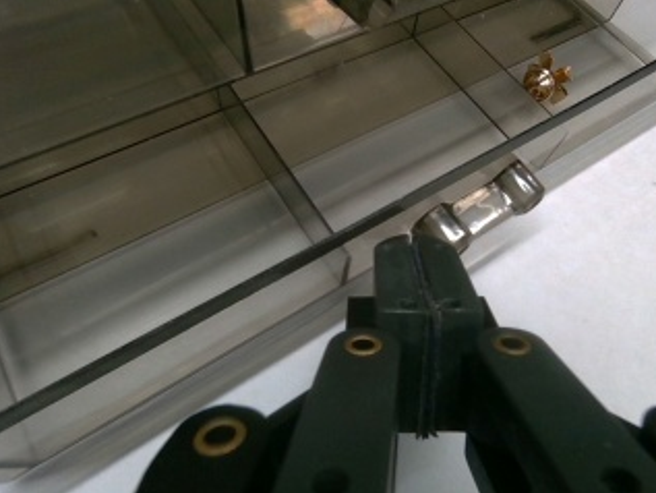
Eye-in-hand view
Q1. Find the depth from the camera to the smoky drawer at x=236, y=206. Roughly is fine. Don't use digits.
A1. five inches

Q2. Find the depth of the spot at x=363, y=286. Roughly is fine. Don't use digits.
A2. four inches

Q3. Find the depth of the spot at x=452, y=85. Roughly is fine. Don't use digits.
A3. six inches

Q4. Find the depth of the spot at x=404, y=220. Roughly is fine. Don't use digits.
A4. four inches

